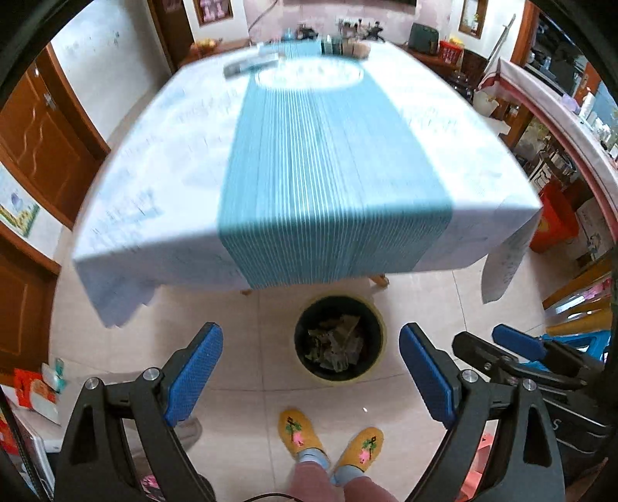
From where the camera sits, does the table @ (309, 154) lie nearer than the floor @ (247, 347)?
Yep

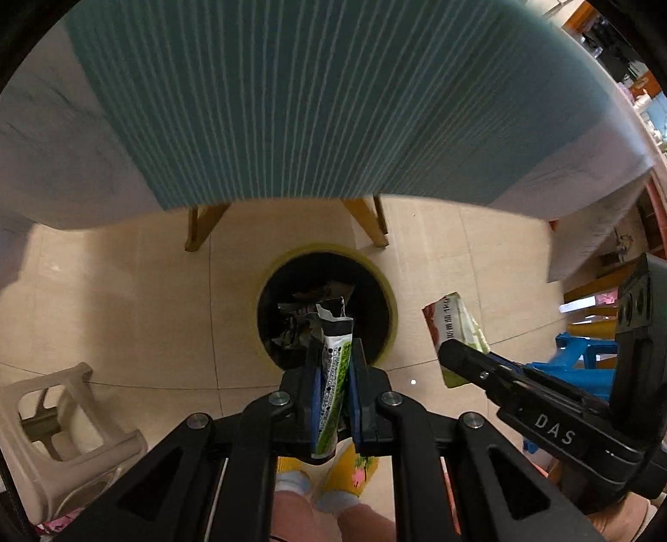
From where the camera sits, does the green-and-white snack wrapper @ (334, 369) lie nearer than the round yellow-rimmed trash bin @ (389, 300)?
Yep

